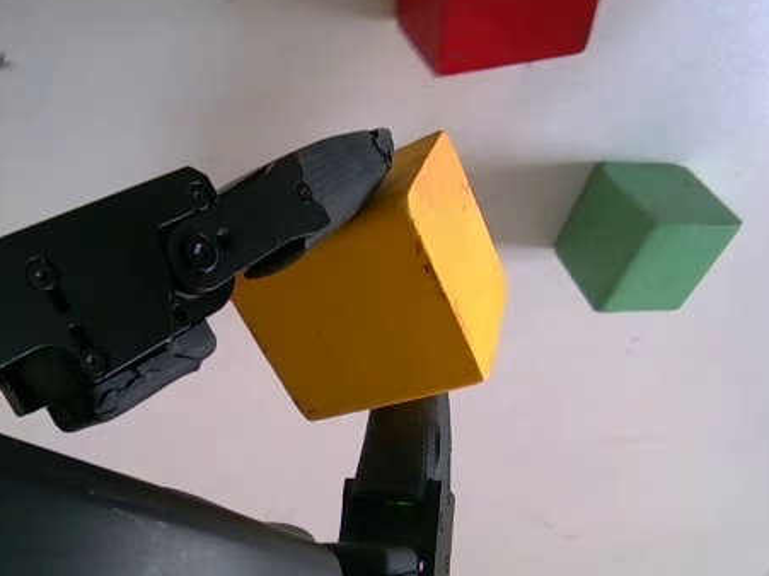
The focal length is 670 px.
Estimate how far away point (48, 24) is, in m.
0.214
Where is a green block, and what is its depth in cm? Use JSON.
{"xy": [648, 230], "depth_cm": 25.8}
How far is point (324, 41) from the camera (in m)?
0.224
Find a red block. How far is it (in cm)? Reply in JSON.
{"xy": [469, 23], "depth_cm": 18.5}
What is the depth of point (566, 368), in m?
0.364
